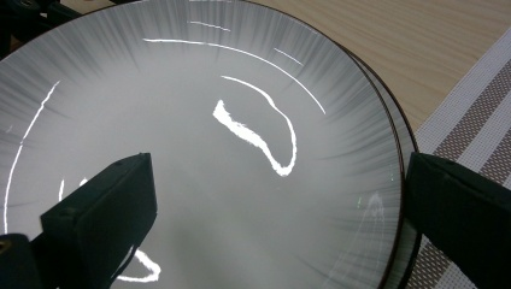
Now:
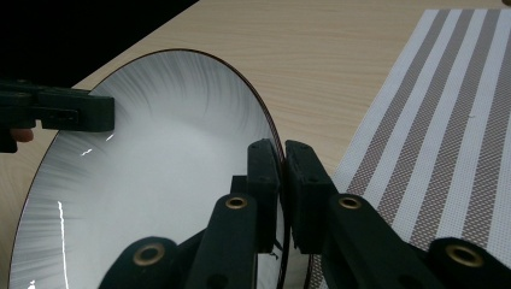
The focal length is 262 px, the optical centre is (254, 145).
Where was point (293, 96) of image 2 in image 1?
[379, 21]
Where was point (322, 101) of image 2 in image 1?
[417, 37]
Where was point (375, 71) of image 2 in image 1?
[496, 16]
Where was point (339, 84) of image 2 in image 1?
[443, 21]
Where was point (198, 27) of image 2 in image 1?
out of view
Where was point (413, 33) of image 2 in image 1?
out of view
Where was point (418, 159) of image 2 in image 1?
out of view
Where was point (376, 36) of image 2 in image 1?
out of view
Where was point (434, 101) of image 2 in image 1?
out of view
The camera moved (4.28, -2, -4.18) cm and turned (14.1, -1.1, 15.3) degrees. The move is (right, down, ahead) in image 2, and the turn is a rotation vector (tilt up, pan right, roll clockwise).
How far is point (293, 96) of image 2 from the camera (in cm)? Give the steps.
In image 1: (379, 21)
Lens distortion: small
Corrected for the turn = (379, 21) rotated by (-14.1, 1.1, -15.3) degrees = (347, 66)
Shift in x = 347 - 293 = 54 px
Pixels from centre = 347 - 254 = 93 px
Depth = (focal length · move right - pixels from centre · move ahead) / shift = (262 · 4.28 - 93 · (-4.18)) / 54 = (1121.36 - (-388.74)) / 54 = 1510.1 / 54 = 28.0 cm
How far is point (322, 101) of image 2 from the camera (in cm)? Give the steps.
In image 1: (417, 37)
Lens distortion: small
Corrected for the turn = (417, 37) rotated by (-14.1, 1.1, -15.3) degrees = (386, 69)
Shift in x = 386 - 322 = 64 px
Pixels from centre = 386 - 254 = 132 px
Depth = (focal length · move right - pixels from centre · move ahead) / shift = (262 · 4.28 - 132 · (-4.18)) / 64 = (1121.36 - (-551.76)) / 64 = 1673.12 / 64 = 26.1 cm
